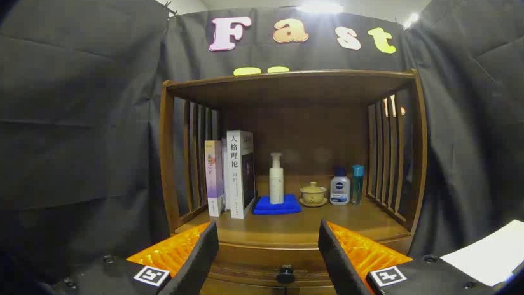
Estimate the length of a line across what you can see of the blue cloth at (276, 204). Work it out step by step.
Real size ≈ 12.8 cm
Opposite edges: (254, 207), (298, 202)
Apparent size = √((298 - 254)² + (207 - 202)²) = 44 px
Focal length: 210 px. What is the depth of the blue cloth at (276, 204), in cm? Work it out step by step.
Distance from the camera = focal length × real size / apparent size = 210 × 12.8 / 44 = 61.1 cm
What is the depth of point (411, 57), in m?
1.275
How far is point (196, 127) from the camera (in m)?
0.565
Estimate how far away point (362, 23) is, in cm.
133.8
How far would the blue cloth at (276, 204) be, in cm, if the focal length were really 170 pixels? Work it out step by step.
Distance from the camera = focal length × real size / apparent size = 170 × 12.8 / 44 = 49.5 cm
